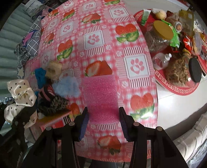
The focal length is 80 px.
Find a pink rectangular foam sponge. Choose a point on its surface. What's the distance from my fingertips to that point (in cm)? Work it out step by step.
Where the fingertips would meet: at (104, 110), depth ≈ 12.9 cm
Pink rectangular foam sponge: at (101, 95), depth ≈ 10.5 cm
Ahead = object depth − fingertip depth = 10.5 − 12.9 = -2.4 cm
Right of the fingertips ≈ -0.5 cm
Down from the fingertips ≈ -2.6 cm
Distance = √(ahead² + right² + down²) = √((-2.4)² + (-0.5)² + (-2.6)²) = 3.6 cm
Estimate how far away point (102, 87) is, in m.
0.106
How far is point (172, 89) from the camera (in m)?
0.356
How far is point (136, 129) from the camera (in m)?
0.067
